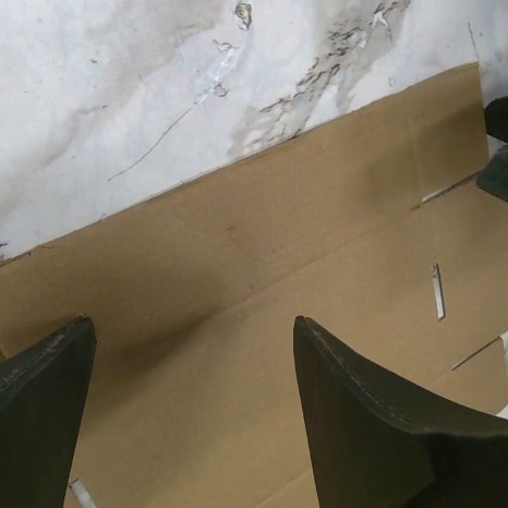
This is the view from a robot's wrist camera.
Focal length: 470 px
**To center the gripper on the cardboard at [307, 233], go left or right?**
In this image, the cardboard at [307, 233] sits on the gripper's right.

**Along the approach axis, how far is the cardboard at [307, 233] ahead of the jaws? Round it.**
Moving straight along its axis, the tool tip reaches the level of the cardboard at [307, 233] after 0.05m.

